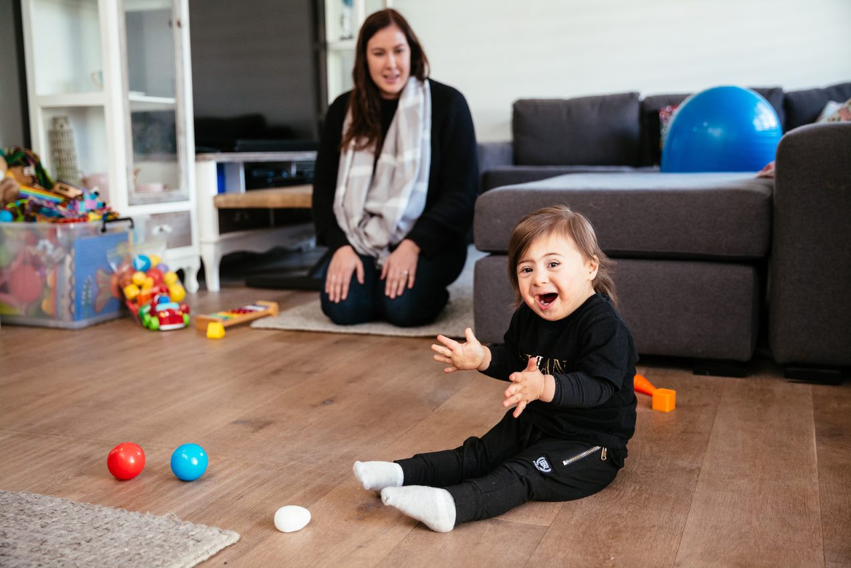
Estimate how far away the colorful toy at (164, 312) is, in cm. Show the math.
Endpoints: (138, 312), (189, 312)
True size ≈ 15.7 cm
Apparent size = 189 - 138 = 51 px
Focal length ≈ 810 px
Distance = focal length · true size / apparent size = 810 · 15.7 / 51 = 249.4 cm
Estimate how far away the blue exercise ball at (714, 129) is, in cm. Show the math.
Endpoints: (664, 134), (783, 134)
True size ≈ 38.7 cm
Apparent size = 783 - 664 = 119 px
Distance = focal length · true size / apparent size = 810 · 38.7 / 119 = 263.4 cm
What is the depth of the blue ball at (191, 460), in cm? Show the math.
Endpoints: (188, 443), (188, 481)
True size ≈ 6.1 cm
Apparent size = 481 - 443 = 38 px
Distance = focal length · true size / apparent size = 810 · 6.1 / 38 = 130.0 cm
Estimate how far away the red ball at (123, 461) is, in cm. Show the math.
Endpoints: (106, 461), (145, 461)
True size ≈ 6.1 cm
Apparent size = 145 - 106 = 39 px
Distance = focal length · true size / apparent size = 810 · 6.1 / 39 = 126.7 cm
